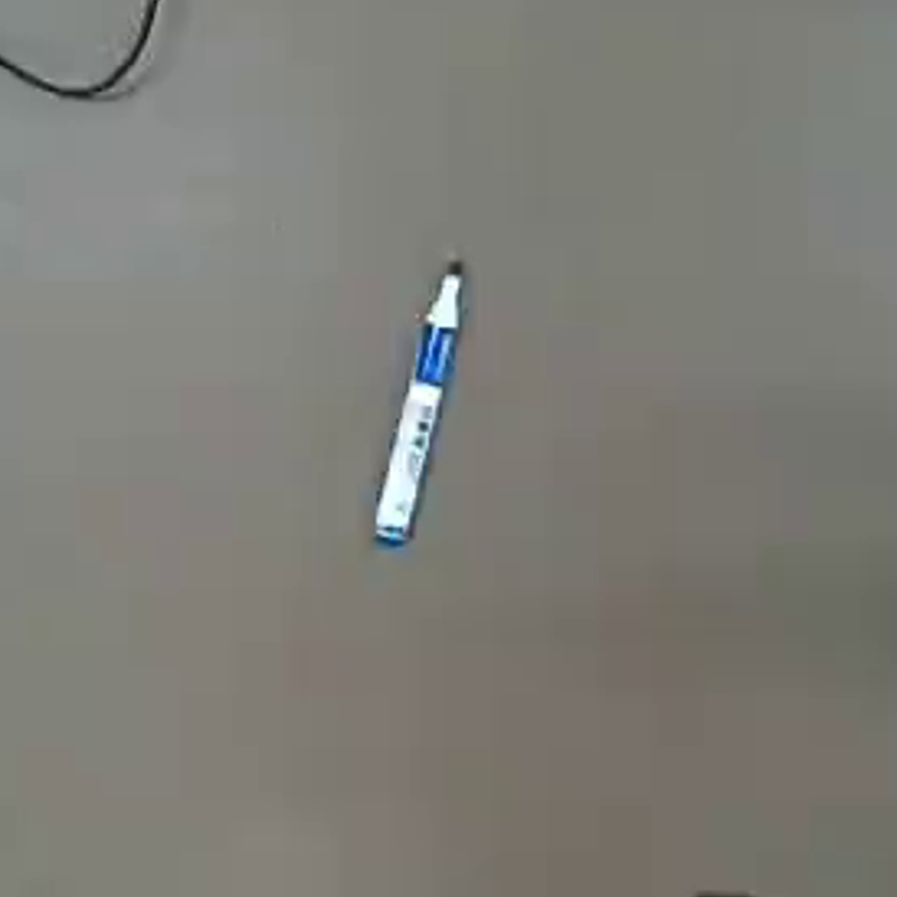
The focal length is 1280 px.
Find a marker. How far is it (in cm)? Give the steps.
Position in the image: (443, 322)
Endpoints: (387, 545), (457, 262)
Size in the image = sqrt((457 - 387)**2 + (545 - 262)**2) = 292 px
True size ~ 13.8 cm
Depth = focal length * true size / size in the image = 1280 * 13.8 / 292 = 60.5 cm
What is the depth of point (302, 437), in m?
0.609
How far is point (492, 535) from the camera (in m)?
0.613
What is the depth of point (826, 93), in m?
0.571
